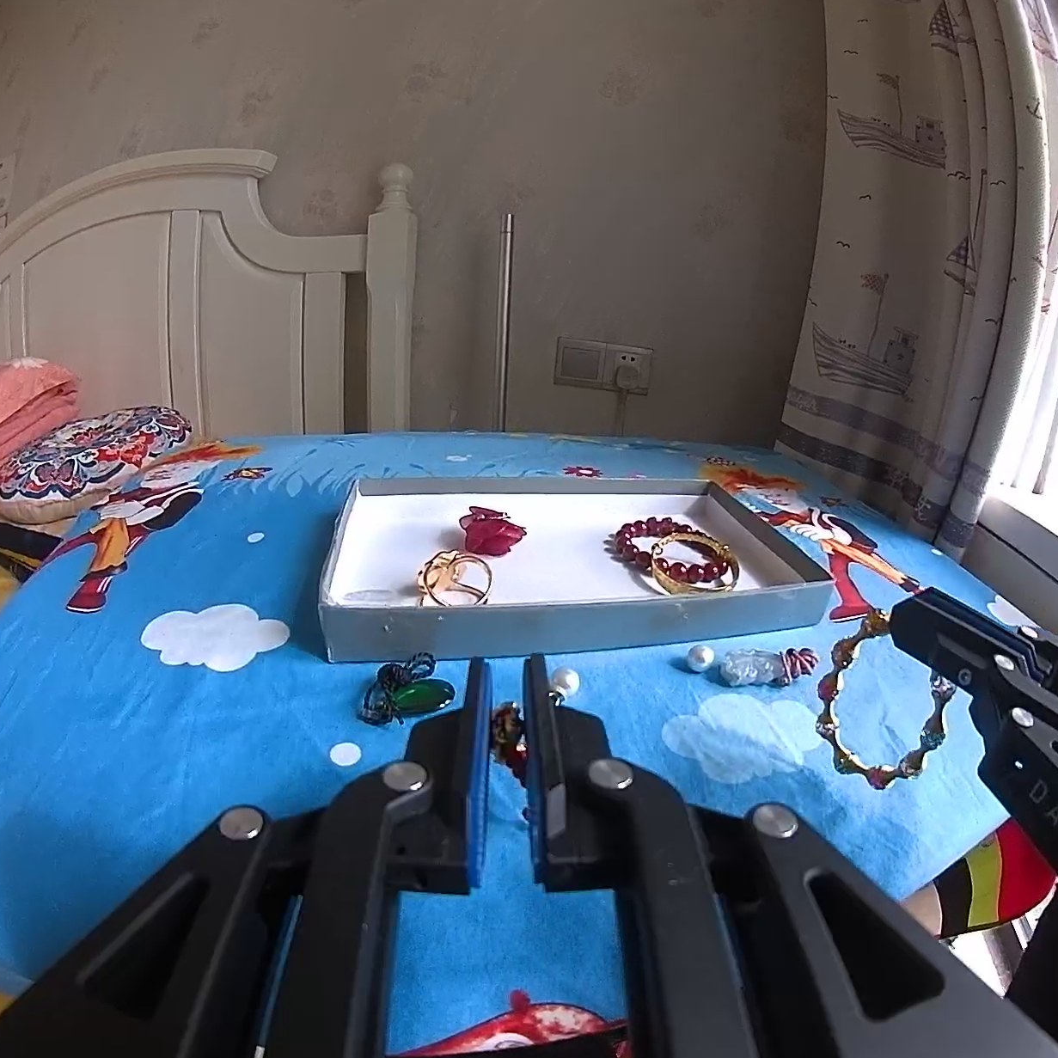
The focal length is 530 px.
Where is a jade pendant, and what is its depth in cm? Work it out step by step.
Position in the image: (421, 697)
Edges: (392, 706), (452, 686)
Size in the image = √((452 − 392)² + (706 − 686)²) = 63 px
Real size ≈ 2.7 cm
Depth = focal length × real size / size in the image = 530 × 2.7 / 63 = 22.7 cm
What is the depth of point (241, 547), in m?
0.340
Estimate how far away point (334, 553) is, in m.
0.275
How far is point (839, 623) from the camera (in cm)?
29.4
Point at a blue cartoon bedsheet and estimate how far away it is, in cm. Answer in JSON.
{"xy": [106, 716], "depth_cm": 18.5}
